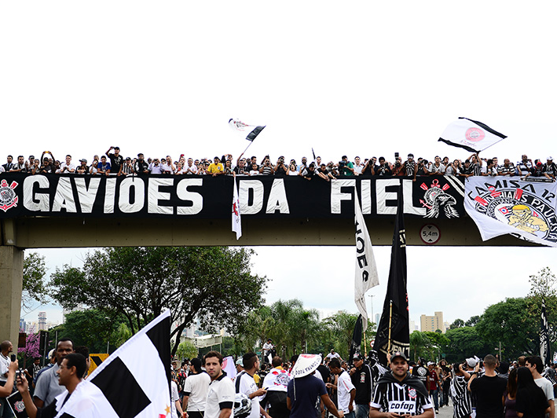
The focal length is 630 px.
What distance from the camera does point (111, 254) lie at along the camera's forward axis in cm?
3573

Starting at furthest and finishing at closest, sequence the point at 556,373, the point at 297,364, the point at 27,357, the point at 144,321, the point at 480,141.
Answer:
the point at 27,357, the point at 144,321, the point at 556,373, the point at 480,141, the point at 297,364

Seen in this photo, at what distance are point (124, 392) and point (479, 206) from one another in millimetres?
18570

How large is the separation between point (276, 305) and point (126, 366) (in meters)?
54.1

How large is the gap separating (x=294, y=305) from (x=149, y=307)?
23.7m

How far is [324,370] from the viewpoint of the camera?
14773mm

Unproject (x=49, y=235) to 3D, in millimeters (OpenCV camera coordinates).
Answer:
(-8084, 931, 22379)

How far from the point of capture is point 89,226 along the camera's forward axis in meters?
22.4

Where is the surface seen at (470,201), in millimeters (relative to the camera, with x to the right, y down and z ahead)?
(6390, -249, 20980)

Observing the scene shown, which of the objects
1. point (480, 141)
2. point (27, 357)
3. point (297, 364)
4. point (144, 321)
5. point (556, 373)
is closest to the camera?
point (297, 364)

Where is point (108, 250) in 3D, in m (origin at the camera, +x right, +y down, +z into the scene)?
(-9.75, 2.36, 36.17)

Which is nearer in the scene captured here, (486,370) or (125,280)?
(486,370)

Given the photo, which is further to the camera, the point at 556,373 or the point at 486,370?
the point at 556,373

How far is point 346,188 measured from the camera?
840 inches

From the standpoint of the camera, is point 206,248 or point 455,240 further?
point 206,248

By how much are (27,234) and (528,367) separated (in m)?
18.0

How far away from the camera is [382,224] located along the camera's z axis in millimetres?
22377

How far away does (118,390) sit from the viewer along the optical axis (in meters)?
4.04

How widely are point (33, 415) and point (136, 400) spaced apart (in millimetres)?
1963

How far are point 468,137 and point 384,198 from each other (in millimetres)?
3476

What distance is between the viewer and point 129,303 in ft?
117

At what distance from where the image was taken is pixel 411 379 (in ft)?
21.5

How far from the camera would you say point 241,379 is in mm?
9122
